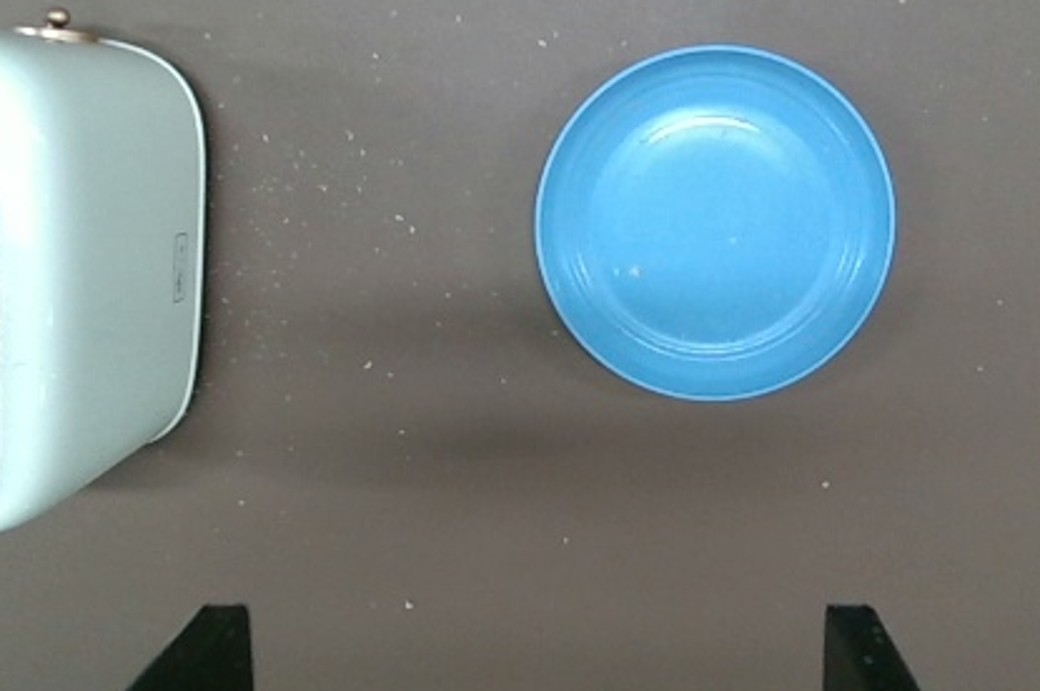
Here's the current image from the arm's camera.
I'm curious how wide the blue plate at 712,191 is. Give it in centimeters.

19.8 centimeters

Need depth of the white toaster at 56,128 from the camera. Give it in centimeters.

40.7 centimeters

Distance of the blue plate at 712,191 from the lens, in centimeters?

55.1 centimeters

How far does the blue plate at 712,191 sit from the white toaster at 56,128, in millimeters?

327 millimeters

